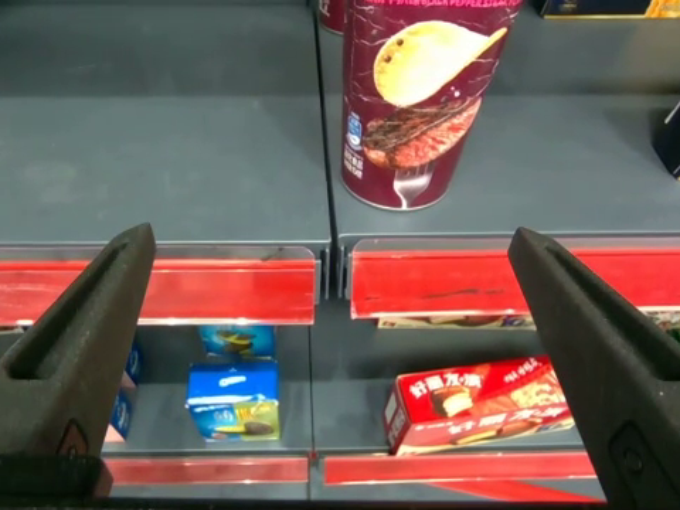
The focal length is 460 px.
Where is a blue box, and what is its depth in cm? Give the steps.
Location: (234, 390)
Edges: (186, 404), (278, 400)
Apparent size = sqrt((278 - 186)^2 + (404 - 400)^2) = 92 px
Physical size ≈ 9.1 cm
Distance = focal length * physical size / apparent size = 460 * 9.1 / 92 = 45.5 cm
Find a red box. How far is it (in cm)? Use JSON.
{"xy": [461, 405], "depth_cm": 47.3}
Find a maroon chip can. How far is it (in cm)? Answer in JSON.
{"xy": [422, 47], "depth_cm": 18.7}
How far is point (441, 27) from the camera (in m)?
0.181
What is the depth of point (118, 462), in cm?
52.5
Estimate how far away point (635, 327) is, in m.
0.088
